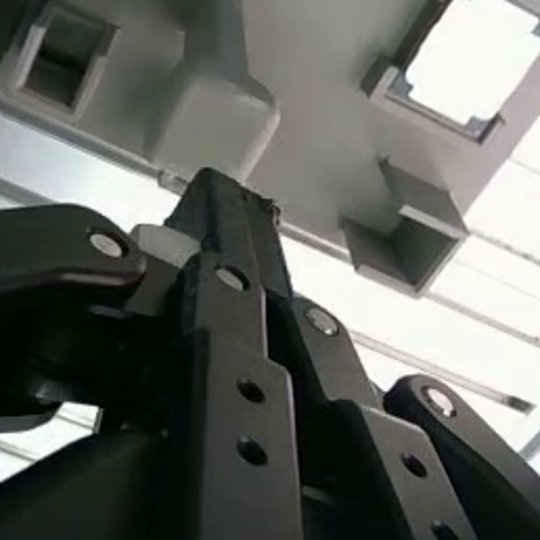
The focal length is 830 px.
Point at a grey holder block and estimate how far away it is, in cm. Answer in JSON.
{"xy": [405, 256], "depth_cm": 37.2}
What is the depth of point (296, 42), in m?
0.340
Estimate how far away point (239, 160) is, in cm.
21.9
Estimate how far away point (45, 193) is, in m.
0.390
